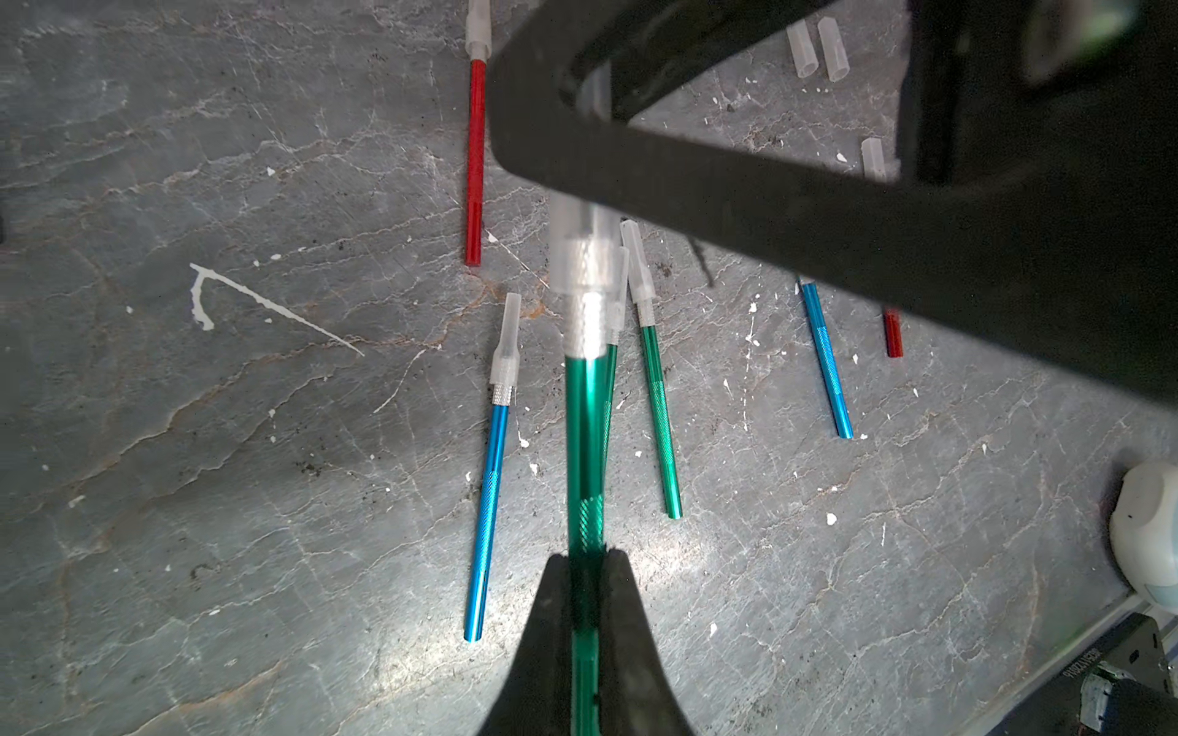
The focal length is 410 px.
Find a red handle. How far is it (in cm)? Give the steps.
Pixel: (472, 197)
Endpoints: (473, 265), (478, 59)
Size in the image = √((478 - 473)² + (265 - 59)²) = 206 px
Physical size ≈ 9.5 cm
Distance from the camera = focal length × physical size / size in the image = 410 × 9.5 / 206 = 18.9 cm
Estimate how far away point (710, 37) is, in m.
0.066
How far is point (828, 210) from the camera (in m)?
0.041
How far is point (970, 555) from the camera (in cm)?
29.1
